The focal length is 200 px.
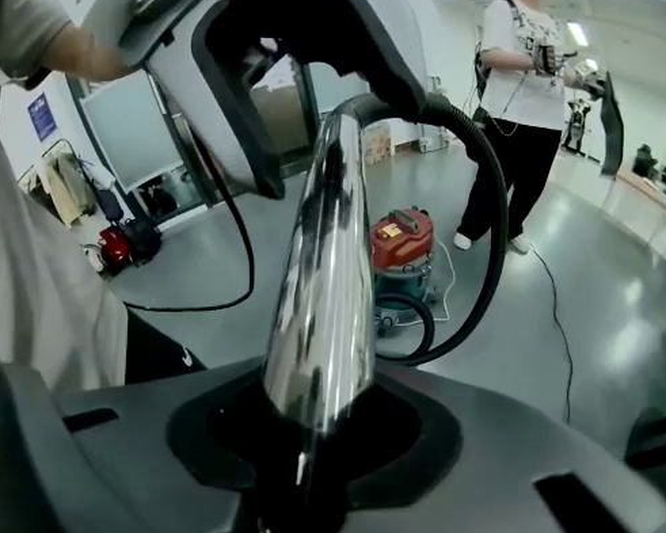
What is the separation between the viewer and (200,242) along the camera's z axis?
70.96 inches

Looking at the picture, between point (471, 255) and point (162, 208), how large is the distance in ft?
11.117

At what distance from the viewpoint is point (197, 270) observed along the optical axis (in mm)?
1475

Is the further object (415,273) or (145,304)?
(145,304)

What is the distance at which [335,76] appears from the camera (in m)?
2.113

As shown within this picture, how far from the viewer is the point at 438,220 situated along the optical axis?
1514 millimetres

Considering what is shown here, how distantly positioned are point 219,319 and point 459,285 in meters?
1.388

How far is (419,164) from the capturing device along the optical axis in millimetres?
2431

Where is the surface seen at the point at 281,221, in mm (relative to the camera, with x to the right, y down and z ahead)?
(-466, -406, 1801)

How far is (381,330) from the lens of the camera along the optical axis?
0.933 m

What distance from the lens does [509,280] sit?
3.323 ft

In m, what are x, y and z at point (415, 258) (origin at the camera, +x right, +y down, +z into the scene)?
(0.304, -0.028, 0.735)

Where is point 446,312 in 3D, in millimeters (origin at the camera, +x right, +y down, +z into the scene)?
(566, 231, 954)

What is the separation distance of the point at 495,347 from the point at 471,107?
4.377 metres

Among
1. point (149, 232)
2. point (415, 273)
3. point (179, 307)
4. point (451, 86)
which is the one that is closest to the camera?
point (415, 273)

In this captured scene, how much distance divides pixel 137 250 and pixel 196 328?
152.3 centimetres

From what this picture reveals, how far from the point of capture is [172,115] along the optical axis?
1.541 meters

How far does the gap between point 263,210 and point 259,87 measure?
4.970 ft

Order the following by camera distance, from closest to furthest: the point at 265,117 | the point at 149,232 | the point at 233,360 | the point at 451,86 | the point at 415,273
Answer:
the point at 415,273 → the point at 233,360 → the point at 149,232 → the point at 265,117 → the point at 451,86

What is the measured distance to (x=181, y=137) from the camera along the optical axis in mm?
1731

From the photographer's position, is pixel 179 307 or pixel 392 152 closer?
pixel 179 307

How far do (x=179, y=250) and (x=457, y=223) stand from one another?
2.540 meters

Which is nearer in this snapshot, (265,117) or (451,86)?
(265,117)
